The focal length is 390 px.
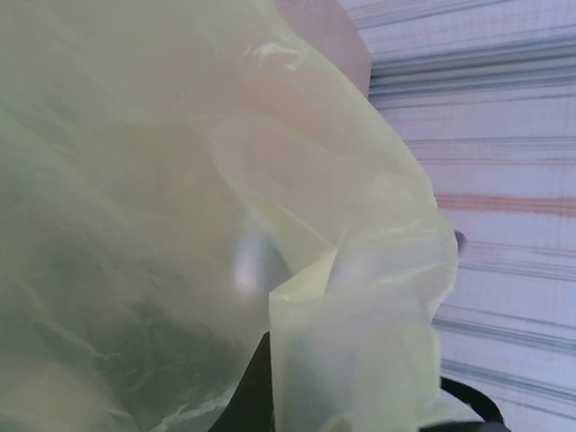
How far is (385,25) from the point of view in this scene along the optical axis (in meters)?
0.662

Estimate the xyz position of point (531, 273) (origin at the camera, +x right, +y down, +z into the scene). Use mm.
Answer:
(409, 97, 654)

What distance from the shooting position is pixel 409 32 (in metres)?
0.672

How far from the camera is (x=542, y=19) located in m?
0.596

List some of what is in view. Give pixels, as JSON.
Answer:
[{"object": "film", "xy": [164, 229]}]

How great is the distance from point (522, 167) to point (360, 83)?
32.2cm

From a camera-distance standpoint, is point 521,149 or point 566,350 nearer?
point 566,350

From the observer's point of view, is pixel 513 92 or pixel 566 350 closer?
pixel 566 350

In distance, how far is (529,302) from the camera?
0.650 metres

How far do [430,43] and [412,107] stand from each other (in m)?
0.126

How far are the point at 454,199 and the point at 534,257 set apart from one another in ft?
0.530

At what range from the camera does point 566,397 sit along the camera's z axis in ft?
2.009

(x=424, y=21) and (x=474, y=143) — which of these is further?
(x=474, y=143)

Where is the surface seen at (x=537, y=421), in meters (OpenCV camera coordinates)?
(0.402, 0.331, 0.625)

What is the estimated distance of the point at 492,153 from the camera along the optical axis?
0.703 metres

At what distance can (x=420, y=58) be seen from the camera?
749mm

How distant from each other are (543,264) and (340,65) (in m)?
0.473

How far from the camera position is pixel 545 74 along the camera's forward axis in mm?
677
